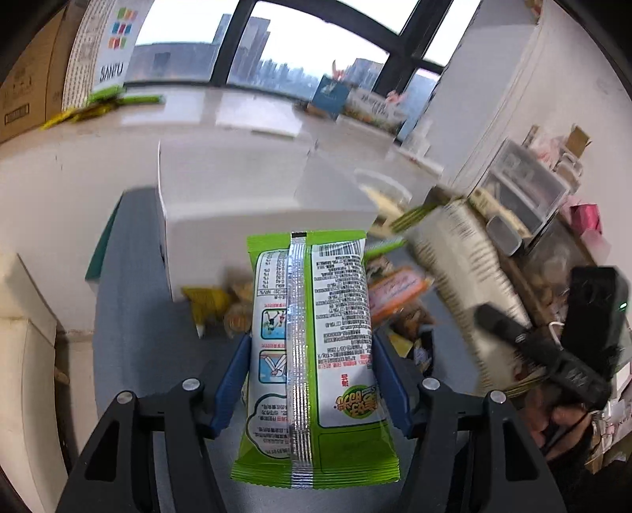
Is it the case that the surface at (360, 294) is closer to the camera than the grey table at (130, 276)? (Y/N)
Y
For this image, determine the depth of the surface at (397, 397). Use a full sentence.
Relative to the camera, the surface at (397, 397) sits at a depth of 7.6 centimeters.
Does the surface at (412, 387) appear deeper in the image than the open white cardboard box at (236, 189)? (Y/N)
N
quick check: the surface at (181, 234) or the surface at (108, 274) closer to cam? Use a full sentence.
Between the surface at (181, 234) and the surface at (108, 274), the one more in the foreground is the surface at (181, 234).
